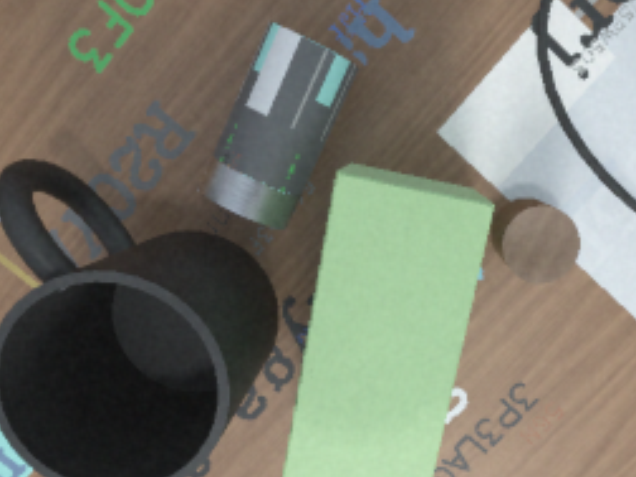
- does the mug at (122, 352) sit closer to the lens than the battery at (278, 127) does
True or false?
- false
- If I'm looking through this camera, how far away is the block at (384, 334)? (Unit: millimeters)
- 228 millimeters
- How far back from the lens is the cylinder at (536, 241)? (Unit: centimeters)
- 25.5 centimeters
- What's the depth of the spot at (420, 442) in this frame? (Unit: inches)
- 9.1 inches
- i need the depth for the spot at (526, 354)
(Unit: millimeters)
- 297 millimeters
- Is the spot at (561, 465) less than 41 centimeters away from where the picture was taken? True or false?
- true
